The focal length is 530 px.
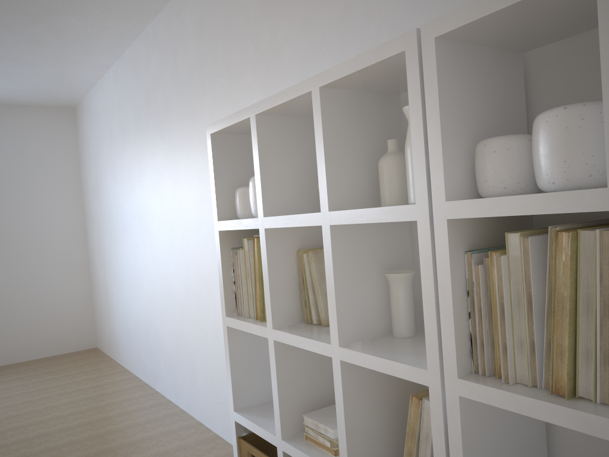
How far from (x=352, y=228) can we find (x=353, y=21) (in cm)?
83

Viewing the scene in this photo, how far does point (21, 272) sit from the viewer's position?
5766mm

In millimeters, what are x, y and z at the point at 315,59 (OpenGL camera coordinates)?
(45, 722, -2152)

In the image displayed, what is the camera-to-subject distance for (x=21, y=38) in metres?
3.84

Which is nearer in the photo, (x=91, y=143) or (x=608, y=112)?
(x=608, y=112)

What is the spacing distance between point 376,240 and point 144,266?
3.11 m

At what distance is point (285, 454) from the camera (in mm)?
1944

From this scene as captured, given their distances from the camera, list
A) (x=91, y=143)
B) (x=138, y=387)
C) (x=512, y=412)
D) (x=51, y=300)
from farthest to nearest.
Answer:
(x=51, y=300)
(x=91, y=143)
(x=138, y=387)
(x=512, y=412)

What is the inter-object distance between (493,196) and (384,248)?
1.84ft

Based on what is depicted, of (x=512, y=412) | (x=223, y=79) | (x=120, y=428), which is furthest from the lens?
(x=120, y=428)

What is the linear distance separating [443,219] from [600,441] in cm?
69

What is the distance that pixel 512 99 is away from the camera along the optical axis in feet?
4.40

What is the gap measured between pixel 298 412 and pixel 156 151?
2511mm

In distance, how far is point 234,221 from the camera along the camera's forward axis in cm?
210

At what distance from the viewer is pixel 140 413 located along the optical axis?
3.85m

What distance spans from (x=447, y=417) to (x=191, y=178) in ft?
8.17

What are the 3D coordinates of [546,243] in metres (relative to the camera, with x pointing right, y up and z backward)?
(0.52, -0.01, -1.12)

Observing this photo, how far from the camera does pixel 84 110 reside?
5684 mm

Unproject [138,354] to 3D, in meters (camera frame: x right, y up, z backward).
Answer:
(-1.49, -1.06, -4.74)

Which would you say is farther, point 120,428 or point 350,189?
point 120,428

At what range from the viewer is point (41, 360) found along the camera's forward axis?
5.74m

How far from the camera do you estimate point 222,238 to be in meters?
2.25

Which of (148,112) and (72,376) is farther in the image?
(72,376)
